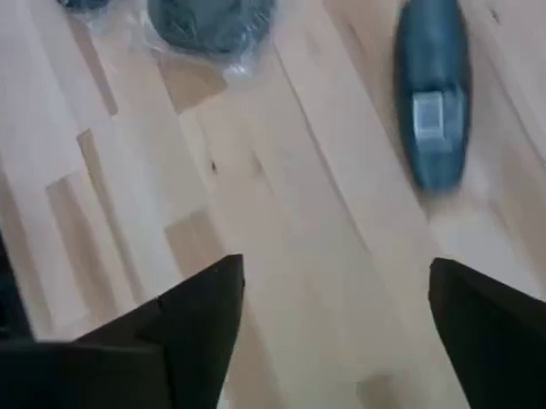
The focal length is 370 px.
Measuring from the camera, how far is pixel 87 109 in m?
0.315

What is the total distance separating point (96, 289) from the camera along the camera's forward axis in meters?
0.303

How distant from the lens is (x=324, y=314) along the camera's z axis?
0.821ft

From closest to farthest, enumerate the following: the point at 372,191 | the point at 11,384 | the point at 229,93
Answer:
the point at 11,384
the point at 372,191
the point at 229,93

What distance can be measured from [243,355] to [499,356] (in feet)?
0.722

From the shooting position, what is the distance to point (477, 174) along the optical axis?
226 mm

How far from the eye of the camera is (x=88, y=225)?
30.9 cm

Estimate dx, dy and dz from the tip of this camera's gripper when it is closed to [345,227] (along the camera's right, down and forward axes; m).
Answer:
(0.030, -0.003, 0.141)

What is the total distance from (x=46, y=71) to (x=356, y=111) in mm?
267

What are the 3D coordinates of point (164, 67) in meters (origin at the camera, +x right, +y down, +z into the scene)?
(-0.084, -0.107, 0.296)

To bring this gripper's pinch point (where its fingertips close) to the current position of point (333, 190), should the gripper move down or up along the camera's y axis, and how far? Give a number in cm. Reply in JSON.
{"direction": "up", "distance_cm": 2.9}

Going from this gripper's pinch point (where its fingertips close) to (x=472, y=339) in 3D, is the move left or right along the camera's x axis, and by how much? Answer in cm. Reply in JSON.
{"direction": "right", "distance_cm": 2.6}

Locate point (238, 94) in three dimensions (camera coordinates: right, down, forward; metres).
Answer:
(-0.025, -0.081, 0.277)

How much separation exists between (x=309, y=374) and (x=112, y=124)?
0.244 m

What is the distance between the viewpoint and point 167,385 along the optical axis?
62 mm

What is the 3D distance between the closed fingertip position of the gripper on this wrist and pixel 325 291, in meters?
0.149

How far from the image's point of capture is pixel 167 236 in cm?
28.8

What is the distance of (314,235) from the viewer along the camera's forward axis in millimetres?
255

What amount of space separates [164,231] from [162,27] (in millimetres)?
158

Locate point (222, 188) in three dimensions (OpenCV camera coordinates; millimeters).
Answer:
(-37, -12, 276)

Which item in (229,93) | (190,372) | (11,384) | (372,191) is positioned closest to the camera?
(11,384)

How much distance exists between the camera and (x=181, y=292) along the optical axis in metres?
0.080

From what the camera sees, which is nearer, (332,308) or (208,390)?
(208,390)

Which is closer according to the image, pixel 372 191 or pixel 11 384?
pixel 11 384

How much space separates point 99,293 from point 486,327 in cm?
29.5

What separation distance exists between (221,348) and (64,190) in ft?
0.927

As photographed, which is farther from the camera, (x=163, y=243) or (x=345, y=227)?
(x=163, y=243)
